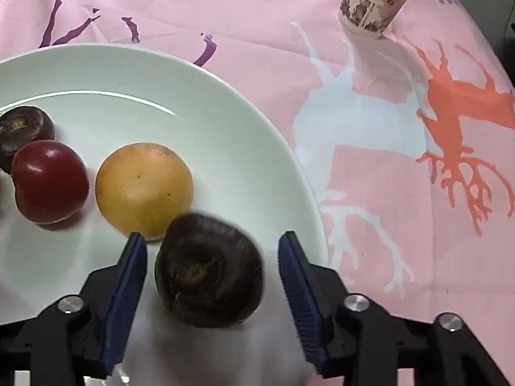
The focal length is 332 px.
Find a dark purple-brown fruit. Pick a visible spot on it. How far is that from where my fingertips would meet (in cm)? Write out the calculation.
Where the fingertips would meet: at (217, 248), depth ≈ 12.9 cm
Dark purple-brown fruit: at (208, 279), depth ≈ 11.1 cm
Ahead = object depth − fingertip depth = 11.1 − 12.9 = -1.8 cm
Right of the fingertips ≈ -0.3 cm
Down from the fingertips ≈ 0.7 cm
Straight-line distance = √(ahead² + right² + down²) = √((-1.8)² + (-0.3)² + 0.7²) = 2.0 cm
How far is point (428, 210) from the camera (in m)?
0.179
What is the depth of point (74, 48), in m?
0.192
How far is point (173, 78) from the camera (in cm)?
19.1
